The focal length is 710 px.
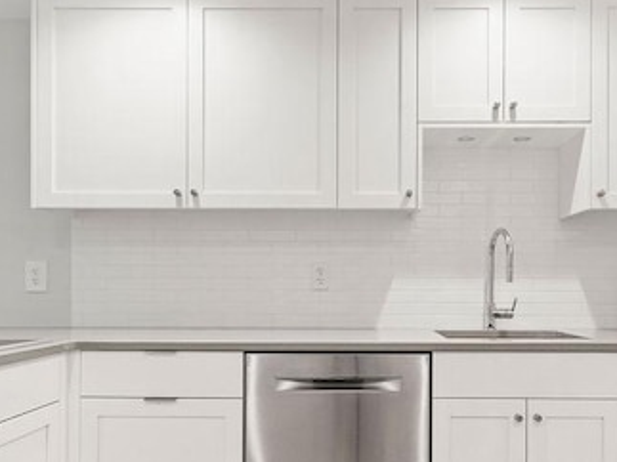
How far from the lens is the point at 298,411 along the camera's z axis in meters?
2.28

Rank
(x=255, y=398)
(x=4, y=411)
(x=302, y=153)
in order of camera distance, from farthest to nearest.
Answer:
1. (x=302, y=153)
2. (x=255, y=398)
3. (x=4, y=411)

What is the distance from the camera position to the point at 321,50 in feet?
8.94

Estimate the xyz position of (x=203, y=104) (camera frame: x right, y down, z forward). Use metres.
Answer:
(-0.38, -0.46, 2.74)

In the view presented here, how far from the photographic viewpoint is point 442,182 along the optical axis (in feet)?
9.69

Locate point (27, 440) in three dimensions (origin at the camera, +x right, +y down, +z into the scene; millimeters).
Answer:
(-799, 600, 2051)

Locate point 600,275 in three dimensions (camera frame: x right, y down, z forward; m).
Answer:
(1.21, 0.18, 2.88)

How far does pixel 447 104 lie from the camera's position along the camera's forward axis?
267 cm

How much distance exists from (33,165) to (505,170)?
184 cm

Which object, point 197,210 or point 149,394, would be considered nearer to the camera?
point 149,394

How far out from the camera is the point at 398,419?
226 cm

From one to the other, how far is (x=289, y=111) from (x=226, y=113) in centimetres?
23

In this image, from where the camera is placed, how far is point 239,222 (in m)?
3.00

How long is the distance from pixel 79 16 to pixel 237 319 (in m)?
1.29

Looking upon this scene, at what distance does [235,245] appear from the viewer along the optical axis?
2998mm

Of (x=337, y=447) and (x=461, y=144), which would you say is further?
(x=461, y=144)

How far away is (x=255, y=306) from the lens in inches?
117

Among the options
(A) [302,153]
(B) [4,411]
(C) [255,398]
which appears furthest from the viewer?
(A) [302,153]

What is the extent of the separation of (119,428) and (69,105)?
4.00 ft

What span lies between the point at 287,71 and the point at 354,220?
2.14 feet

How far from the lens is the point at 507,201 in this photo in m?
2.93

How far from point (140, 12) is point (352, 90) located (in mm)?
840
